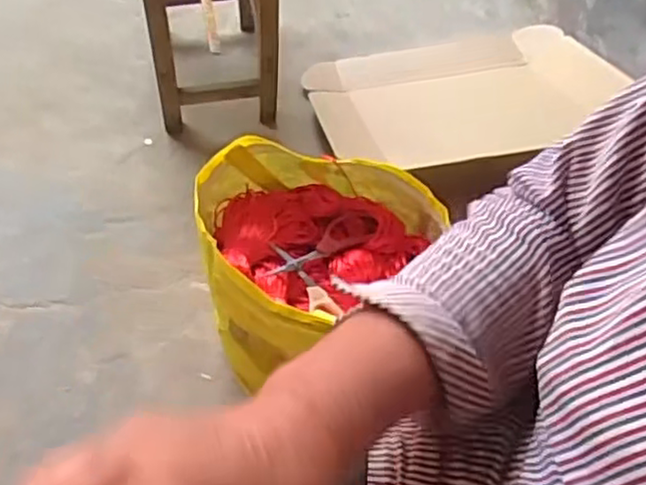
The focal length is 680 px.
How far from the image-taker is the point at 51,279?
910mm

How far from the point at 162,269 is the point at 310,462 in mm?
677

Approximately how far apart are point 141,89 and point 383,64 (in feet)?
1.356

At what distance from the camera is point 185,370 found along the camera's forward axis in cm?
86.0

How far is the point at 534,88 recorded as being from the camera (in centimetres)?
114.8

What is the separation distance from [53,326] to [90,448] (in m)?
0.664

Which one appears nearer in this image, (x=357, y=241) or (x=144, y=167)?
(x=357, y=241)

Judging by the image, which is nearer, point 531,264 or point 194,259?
point 531,264

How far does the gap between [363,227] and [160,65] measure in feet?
1.365

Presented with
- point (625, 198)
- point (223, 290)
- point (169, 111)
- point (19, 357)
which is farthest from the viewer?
point (169, 111)

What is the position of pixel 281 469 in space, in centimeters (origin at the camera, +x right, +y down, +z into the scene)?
(-1.8, 9.2, 28.2)

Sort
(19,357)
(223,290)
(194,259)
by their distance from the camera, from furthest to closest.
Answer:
1. (194,259)
2. (19,357)
3. (223,290)

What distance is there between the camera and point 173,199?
0.986 metres

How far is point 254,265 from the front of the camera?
0.754 metres

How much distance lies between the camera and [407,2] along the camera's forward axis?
123.7cm

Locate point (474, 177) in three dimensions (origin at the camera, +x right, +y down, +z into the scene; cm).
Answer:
(20.2, -9.1, 96.8)

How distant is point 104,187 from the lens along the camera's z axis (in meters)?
1.008

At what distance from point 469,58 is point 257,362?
68.3 cm

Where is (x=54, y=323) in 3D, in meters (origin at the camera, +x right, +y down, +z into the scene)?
(-0.359, 0.108, 0.874)

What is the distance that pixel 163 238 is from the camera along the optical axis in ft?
3.137

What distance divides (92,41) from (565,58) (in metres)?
0.791

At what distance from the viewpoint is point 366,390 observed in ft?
1.048

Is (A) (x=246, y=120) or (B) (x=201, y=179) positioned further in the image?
(A) (x=246, y=120)
